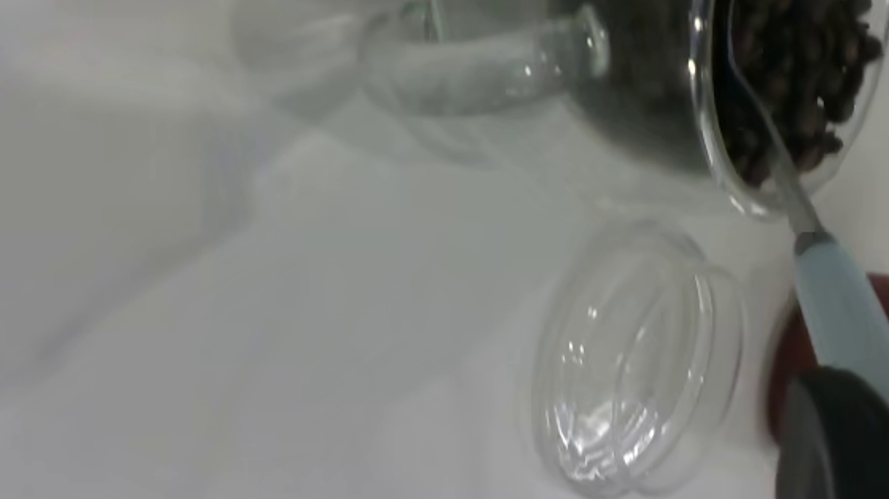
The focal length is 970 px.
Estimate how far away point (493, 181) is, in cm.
25.0
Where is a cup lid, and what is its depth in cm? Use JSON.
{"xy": [641, 345], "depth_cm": 31.9}
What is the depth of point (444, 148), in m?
0.234
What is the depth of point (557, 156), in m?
0.267
